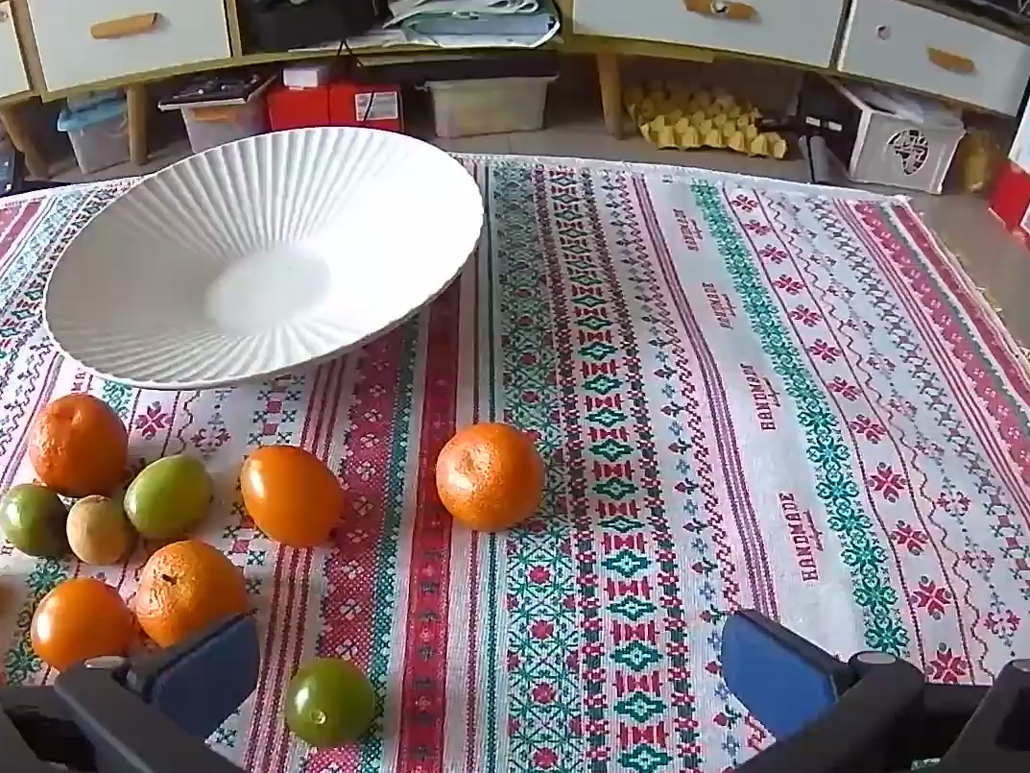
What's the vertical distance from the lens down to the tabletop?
The camera is at 21.2 centimetres.

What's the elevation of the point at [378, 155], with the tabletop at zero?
Its height is 3.9 centimetres.

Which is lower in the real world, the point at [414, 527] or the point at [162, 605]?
The point at [414, 527] is lower.

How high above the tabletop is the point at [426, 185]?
It's 3.8 centimetres up.

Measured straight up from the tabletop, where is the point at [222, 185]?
Its height is 3.0 centimetres.

